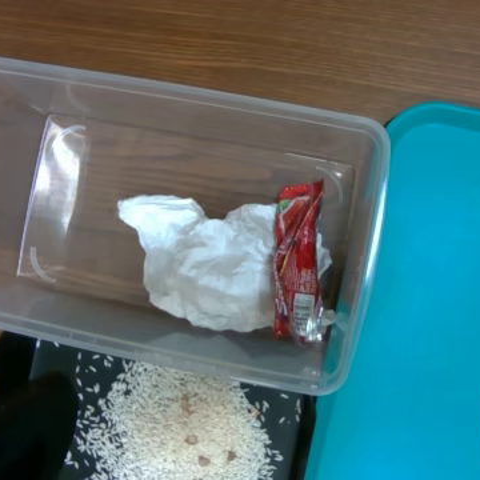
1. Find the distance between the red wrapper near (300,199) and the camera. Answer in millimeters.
It's about 359 millimeters away.
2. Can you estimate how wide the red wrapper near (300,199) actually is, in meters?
Roughly 0.035 meters.
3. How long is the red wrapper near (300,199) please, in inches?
5.0 inches.
